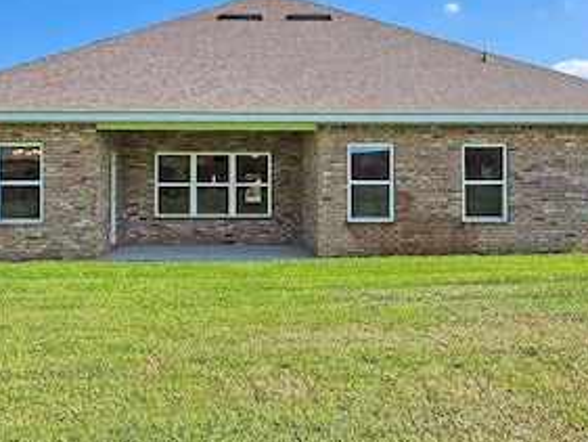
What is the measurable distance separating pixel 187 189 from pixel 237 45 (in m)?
3.88

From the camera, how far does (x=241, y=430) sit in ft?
13.1

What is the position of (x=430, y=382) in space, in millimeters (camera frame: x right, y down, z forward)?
(1098, 1312, 4981)

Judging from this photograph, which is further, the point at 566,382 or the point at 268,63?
the point at 268,63

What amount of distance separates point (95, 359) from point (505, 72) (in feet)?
38.8

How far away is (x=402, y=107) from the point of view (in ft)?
38.1

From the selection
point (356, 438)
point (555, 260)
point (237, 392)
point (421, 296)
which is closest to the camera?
point (356, 438)

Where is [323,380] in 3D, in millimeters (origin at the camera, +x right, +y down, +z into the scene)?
(229, 1319, 4991)

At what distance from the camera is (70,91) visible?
1142 centimetres

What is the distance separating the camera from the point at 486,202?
12205 mm

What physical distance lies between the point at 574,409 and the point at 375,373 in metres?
1.49

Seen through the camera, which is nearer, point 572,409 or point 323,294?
point 572,409

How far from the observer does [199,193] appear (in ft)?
46.2

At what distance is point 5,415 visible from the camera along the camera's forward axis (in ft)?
13.5

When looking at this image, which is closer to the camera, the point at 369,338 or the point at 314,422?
the point at 314,422

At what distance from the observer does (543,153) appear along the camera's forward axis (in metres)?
12.2

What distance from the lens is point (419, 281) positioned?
908 cm

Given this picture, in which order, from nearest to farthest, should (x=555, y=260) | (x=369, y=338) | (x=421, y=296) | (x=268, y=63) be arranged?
(x=369, y=338), (x=421, y=296), (x=555, y=260), (x=268, y=63)

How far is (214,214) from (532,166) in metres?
7.03

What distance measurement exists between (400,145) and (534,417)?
801 centimetres

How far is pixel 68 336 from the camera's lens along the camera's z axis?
20.0 feet

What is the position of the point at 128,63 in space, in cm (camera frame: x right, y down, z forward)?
(-379, -360, 1297)

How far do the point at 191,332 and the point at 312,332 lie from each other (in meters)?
1.31
